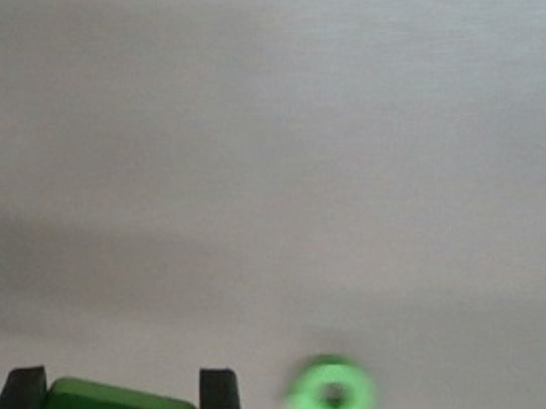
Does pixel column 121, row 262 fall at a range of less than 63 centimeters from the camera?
Yes
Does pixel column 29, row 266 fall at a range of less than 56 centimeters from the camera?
Yes
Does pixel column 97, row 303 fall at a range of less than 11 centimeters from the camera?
No
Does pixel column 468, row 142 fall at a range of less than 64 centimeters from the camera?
Yes
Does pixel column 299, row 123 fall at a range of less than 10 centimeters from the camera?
No
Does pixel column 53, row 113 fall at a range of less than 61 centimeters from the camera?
Yes
